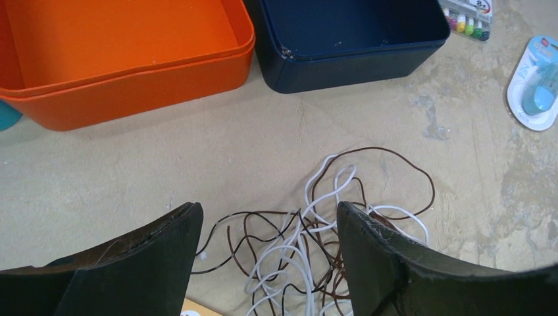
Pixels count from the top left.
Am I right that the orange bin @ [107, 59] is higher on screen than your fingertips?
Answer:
yes
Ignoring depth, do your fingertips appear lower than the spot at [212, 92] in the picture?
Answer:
yes
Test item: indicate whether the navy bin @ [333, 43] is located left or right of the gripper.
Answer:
right
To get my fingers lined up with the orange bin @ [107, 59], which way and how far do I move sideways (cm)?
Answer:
14.9 cm to the left
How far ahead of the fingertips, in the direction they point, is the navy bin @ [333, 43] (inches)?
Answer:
8.8 in
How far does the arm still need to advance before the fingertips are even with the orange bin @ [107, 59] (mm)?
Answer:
154 mm
